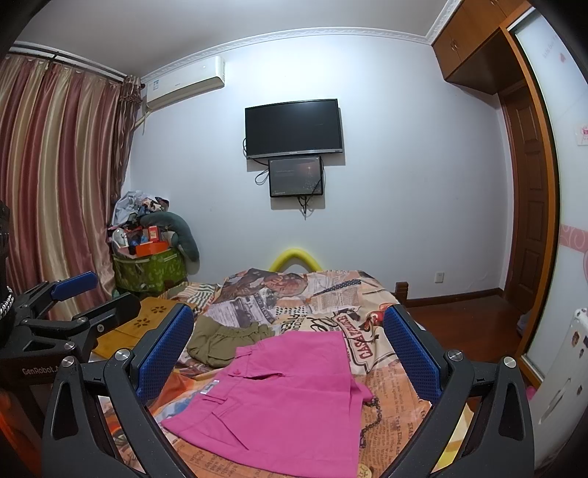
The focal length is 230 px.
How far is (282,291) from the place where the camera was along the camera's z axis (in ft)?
3.21

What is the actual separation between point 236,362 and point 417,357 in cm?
53.7

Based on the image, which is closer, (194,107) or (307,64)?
(307,64)

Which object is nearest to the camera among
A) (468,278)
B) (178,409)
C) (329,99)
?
(178,409)

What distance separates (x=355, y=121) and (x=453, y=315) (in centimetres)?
181.3

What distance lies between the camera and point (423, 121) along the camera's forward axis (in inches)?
56.70

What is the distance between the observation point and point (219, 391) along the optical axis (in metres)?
0.37

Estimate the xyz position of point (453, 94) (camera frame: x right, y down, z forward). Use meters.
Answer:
(1.525, -1.374, 1.310)

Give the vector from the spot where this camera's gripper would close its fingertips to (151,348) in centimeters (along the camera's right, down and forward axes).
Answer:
(-5.8, 0.7, -5.4)

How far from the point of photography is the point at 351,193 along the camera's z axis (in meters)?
1.66

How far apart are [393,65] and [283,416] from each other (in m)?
2.33

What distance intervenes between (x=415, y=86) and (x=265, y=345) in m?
2.16

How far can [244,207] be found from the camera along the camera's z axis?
180.0 centimetres

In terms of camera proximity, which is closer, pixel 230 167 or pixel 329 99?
pixel 329 99

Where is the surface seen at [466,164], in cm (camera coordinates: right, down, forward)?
(157.9, -69.9, 144.3)

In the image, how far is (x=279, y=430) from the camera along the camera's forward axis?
0.27 meters

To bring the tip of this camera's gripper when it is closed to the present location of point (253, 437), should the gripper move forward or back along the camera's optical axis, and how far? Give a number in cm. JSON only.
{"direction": "forward", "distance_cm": 12.5}

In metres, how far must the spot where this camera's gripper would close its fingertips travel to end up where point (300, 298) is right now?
0.82

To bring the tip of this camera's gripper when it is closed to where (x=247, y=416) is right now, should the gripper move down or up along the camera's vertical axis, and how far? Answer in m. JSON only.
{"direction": "down", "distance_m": 0.259}

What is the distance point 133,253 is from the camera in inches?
59.76

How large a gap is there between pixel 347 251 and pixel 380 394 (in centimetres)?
140.1

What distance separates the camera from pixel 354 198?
5.456 feet

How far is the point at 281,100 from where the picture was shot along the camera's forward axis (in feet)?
5.19

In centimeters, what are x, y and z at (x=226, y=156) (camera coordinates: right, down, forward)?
(-50.5, -73.3, 174.2)

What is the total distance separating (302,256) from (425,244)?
1.05 metres

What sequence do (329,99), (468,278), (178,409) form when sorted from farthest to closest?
(468,278), (329,99), (178,409)

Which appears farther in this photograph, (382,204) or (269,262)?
(269,262)
